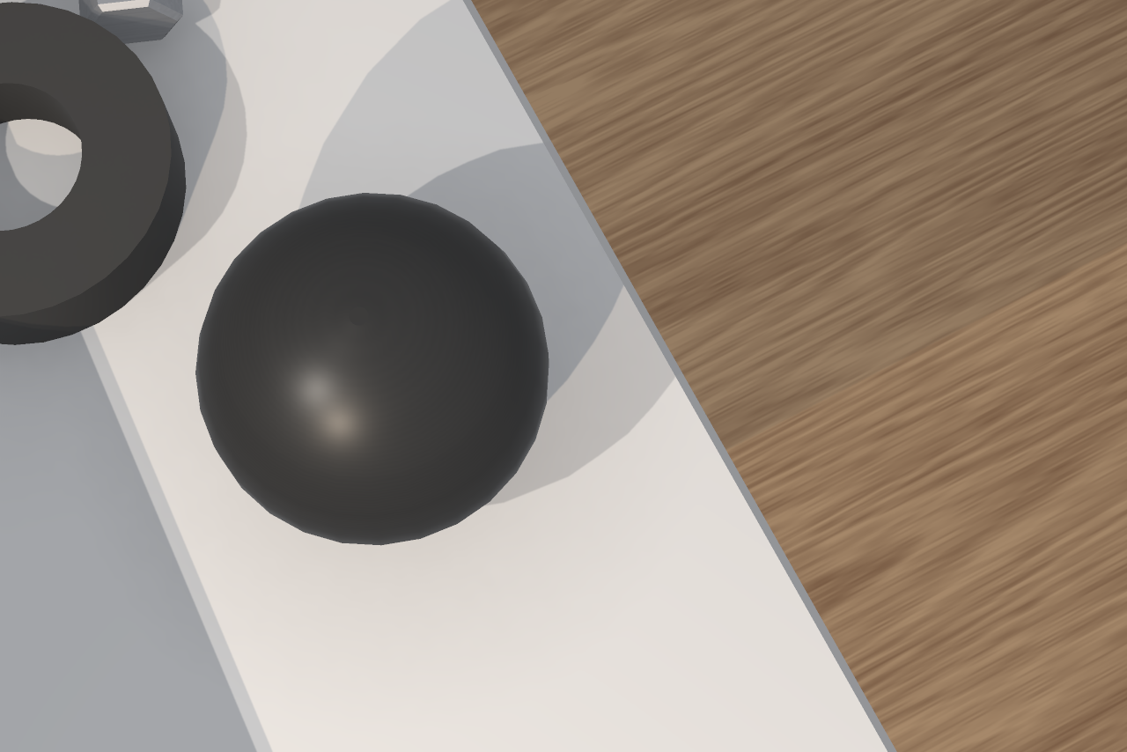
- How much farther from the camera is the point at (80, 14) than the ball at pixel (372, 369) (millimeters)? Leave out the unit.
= 80
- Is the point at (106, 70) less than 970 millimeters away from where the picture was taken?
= Yes
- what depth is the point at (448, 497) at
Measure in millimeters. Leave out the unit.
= 418
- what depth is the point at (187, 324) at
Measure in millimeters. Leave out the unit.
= 474
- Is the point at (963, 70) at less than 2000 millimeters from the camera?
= Yes
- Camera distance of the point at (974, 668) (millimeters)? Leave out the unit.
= 1375
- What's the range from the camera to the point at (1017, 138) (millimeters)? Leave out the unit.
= 1469
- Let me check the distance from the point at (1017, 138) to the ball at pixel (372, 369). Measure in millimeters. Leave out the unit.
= 1124
